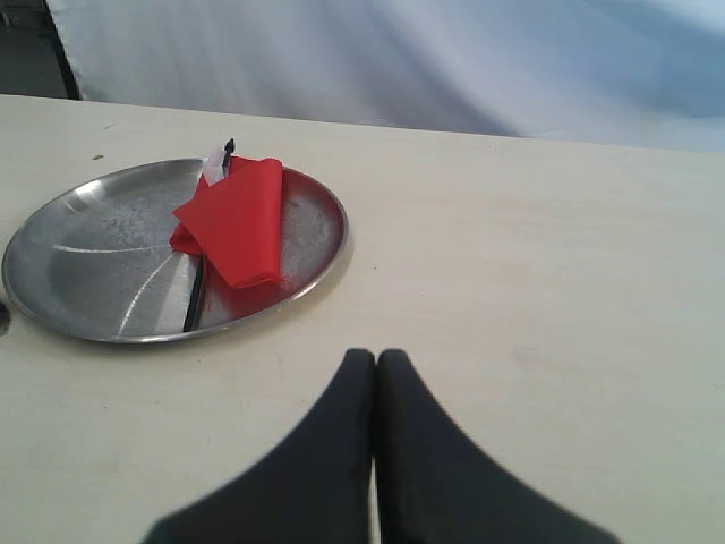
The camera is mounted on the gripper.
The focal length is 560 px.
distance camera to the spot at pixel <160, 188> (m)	0.50
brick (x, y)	not in this picture
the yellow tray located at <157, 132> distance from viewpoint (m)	yellow tray not found
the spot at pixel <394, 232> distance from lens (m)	0.46
